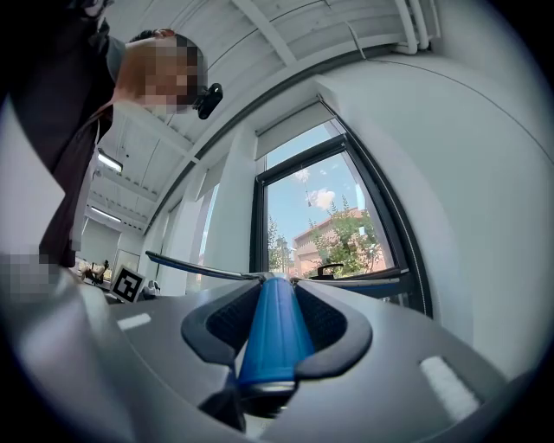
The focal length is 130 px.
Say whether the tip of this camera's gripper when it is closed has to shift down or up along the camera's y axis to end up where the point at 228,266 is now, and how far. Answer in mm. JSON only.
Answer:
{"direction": "down", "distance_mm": 181}

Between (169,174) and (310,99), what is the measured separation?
257.2 centimetres

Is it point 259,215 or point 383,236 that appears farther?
point 259,215

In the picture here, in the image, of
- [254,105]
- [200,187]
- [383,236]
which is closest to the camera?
[383,236]

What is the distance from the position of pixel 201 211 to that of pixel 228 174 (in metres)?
0.854

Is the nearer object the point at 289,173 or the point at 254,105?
the point at 289,173

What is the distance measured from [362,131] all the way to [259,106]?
110.9 centimetres

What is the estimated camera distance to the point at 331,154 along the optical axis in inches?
31.68

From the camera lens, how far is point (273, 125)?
3.833 ft

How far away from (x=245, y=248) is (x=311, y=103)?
136.9cm

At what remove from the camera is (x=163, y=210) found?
2.391 meters

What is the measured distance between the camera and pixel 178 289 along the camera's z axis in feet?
3.084

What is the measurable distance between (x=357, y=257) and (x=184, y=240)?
1454 mm

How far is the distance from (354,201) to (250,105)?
56.38 inches

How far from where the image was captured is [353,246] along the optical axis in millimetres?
576

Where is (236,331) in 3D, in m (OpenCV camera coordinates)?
(-0.027, 0.071, 0.065)

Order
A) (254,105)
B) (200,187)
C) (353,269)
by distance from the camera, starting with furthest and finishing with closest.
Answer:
(200,187) > (254,105) > (353,269)

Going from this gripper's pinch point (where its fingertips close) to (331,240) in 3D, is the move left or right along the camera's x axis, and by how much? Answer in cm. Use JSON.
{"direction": "right", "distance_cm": 27.8}

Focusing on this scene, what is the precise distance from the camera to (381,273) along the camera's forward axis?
0.393 metres

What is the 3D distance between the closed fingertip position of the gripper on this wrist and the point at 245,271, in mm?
640

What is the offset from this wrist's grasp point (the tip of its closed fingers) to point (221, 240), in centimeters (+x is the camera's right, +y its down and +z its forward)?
(-28.0, 5.7, 50.1)

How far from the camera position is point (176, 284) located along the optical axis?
3.083 ft

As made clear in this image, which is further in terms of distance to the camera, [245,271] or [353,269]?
[245,271]

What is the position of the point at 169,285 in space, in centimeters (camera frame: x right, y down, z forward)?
(-98.4, 59.5, 88.8)

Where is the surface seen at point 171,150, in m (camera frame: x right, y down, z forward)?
(-1.675, -1.069, 1.557)

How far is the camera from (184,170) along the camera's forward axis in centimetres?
180.7

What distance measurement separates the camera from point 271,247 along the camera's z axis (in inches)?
33.10
